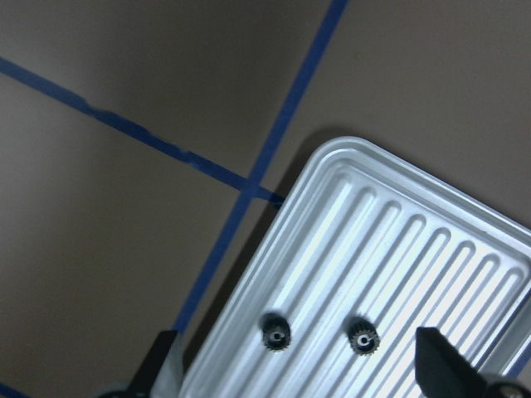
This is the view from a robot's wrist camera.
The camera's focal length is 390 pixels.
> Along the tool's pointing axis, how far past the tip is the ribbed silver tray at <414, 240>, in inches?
4.7 in
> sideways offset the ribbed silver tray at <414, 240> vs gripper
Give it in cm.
right: 9.3 cm
